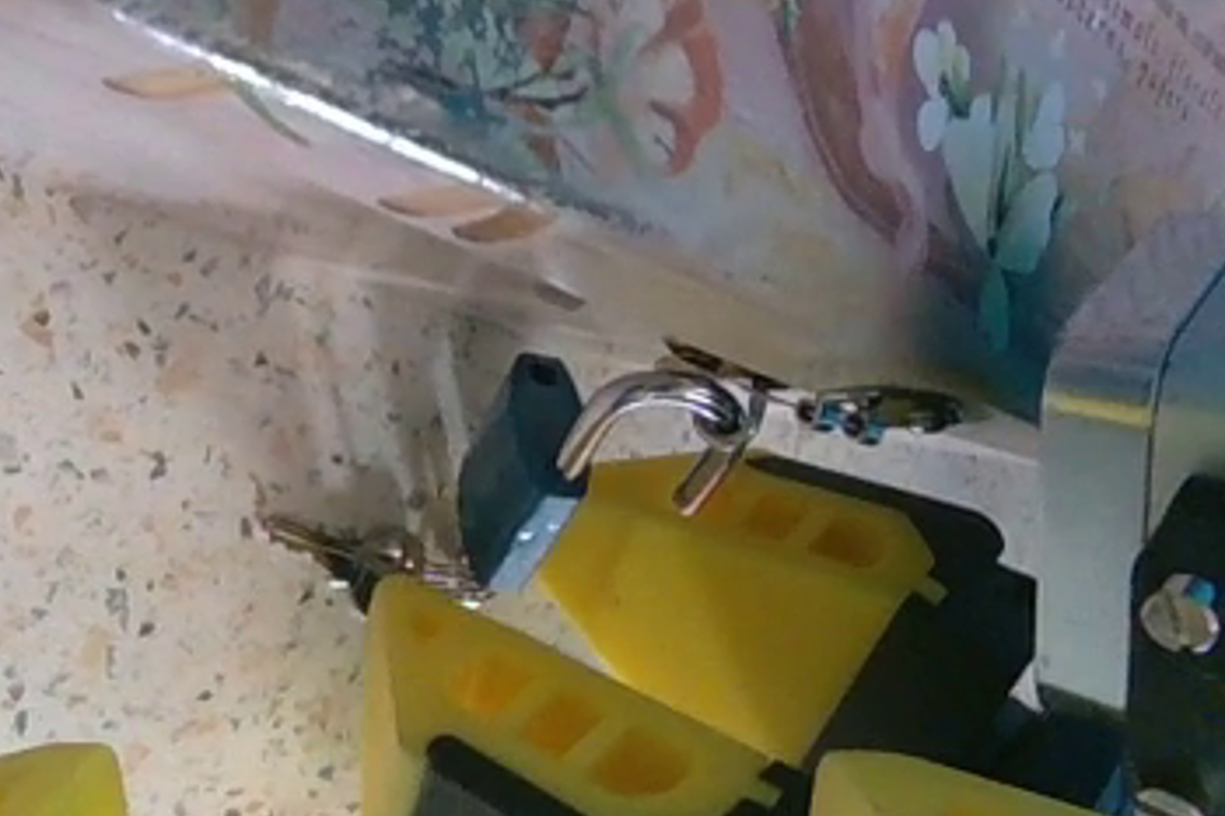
In the real world, how long is the padlock at [512, 492]? Report lengths in cm. Answer in JSON.
Answer:
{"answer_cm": 3.1}
Please tell me the depth of the padlock at [512, 492] as seen from the camera. Report lengths in cm. Answer in JSON.
Answer:
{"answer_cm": 18.3}
